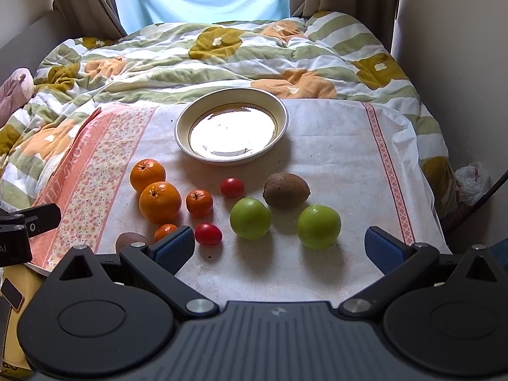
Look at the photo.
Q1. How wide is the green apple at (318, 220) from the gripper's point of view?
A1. 5.3 cm

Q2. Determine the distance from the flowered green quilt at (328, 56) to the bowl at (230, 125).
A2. 64.1 cm

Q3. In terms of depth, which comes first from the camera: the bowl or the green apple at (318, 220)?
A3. the green apple

